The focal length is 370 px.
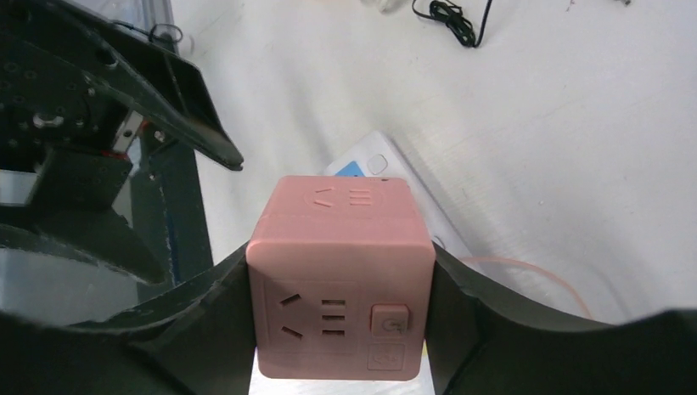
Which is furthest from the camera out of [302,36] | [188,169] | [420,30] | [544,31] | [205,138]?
[188,169]

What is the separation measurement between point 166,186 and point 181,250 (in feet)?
0.303

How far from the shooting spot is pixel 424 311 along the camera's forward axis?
11.4 cm

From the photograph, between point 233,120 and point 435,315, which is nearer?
point 435,315

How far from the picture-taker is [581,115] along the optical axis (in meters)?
0.263

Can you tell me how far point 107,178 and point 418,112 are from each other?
24.5cm

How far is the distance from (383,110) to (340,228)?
0.811ft

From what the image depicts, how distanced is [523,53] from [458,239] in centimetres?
15.9

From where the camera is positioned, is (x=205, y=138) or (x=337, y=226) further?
(x=205, y=138)

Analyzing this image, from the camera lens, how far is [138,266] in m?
0.233

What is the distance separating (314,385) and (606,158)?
0.282m

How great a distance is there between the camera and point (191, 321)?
74 millimetres

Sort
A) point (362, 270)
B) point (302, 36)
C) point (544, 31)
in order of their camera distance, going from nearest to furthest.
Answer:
1. point (362, 270)
2. point (544, 31)
3. point (302, 36)

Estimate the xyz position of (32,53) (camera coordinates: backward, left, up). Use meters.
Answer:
(-0.175, 0.152, 0.069)

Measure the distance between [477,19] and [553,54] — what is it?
7.0 cm

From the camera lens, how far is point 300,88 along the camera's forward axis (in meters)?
0.394

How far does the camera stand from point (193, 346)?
74 millimetres

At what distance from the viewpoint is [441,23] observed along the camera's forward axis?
329mm

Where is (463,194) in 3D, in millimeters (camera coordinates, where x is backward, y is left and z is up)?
(-288, -90, 3)

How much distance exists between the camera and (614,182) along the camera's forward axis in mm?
244

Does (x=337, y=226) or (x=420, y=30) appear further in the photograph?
(x=420, y=30)

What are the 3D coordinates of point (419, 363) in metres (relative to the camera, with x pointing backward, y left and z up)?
(-0.122, -0.024, -0.055)

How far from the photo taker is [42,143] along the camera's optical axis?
0.213 meters
